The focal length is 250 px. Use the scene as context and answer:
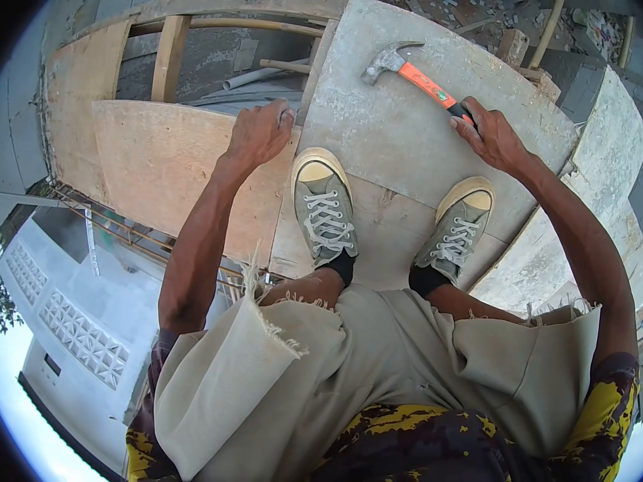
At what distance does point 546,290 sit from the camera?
0.461m

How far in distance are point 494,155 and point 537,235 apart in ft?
0.915

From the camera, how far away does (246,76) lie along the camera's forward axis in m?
1.658

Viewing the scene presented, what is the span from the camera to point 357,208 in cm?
45.9

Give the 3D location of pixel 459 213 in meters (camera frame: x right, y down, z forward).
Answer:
(0.231, -0.048, 0.368)

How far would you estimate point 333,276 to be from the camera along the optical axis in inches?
15.01

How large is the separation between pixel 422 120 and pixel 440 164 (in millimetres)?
84

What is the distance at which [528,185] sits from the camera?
9.11 inches

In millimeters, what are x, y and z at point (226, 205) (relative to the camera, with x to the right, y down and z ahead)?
(-123, -45, 300)

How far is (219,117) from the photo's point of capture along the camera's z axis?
0.351 meters

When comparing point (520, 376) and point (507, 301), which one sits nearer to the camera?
point (520, 376)

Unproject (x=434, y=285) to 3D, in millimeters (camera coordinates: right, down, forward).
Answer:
(196, 79, 398)

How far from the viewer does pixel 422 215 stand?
1.438ft

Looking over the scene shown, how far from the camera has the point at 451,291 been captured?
1.144 feet

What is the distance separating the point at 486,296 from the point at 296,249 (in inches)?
18.96

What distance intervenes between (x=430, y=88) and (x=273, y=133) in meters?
0.226

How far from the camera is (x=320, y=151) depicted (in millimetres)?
362

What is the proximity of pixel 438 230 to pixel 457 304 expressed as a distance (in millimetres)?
138

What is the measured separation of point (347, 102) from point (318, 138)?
3.03 inches
